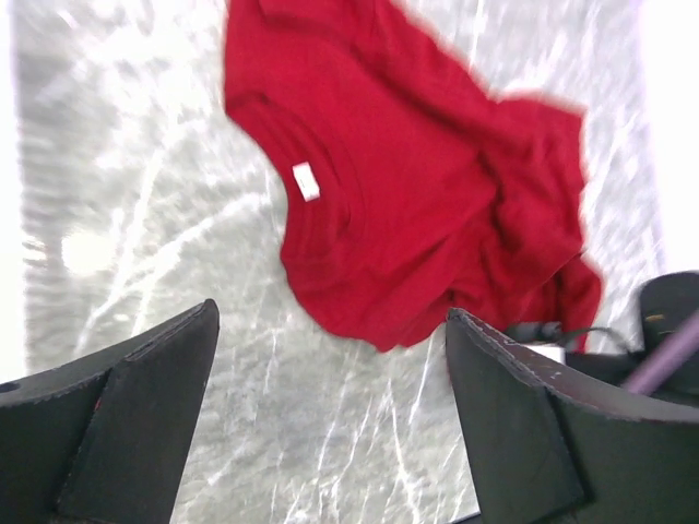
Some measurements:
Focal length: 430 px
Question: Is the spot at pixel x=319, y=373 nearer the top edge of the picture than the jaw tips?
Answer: no

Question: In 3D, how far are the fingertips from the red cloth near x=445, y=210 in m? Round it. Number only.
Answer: 0.30

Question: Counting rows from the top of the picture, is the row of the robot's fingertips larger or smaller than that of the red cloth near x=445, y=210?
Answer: larger

